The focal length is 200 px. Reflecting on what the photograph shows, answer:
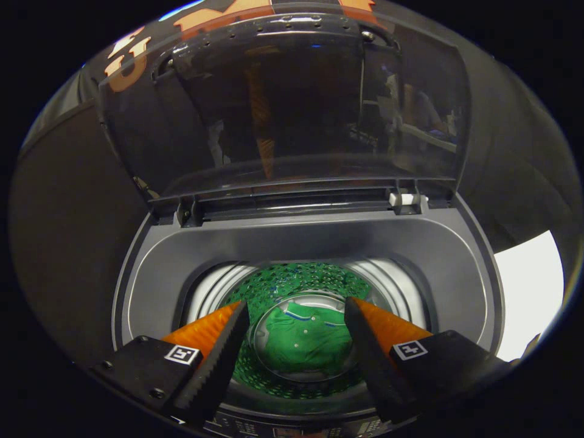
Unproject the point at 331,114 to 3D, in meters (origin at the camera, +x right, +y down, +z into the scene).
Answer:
(0.037, -0.116, 0.166)

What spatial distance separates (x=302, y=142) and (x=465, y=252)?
7.73 inches

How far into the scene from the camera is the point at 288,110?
0.165 meters

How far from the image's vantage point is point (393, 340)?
78 mm

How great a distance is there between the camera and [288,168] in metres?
0.204

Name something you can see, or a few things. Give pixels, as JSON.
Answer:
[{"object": "green garment", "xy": [305, 340]}, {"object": "drum", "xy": [387, 283]}, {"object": "washing machine", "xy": [448, 255]}, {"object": "smoky tinted lid", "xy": [290, 103]}]

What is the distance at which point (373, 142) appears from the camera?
0.180m

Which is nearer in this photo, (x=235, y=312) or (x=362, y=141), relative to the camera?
(x=235, y=312)

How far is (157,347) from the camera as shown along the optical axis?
0.060 m

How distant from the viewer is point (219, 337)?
0.293 ft

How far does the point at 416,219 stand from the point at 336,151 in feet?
0.363

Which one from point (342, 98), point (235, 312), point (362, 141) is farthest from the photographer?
point (362, 141)

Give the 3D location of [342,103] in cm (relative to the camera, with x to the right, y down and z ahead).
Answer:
(4.7, -12.8, 15.6)

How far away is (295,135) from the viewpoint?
0.599 feet

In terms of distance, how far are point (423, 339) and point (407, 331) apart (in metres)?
0.021

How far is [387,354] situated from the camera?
0.067 metres

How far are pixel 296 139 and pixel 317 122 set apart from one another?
0.096 feet
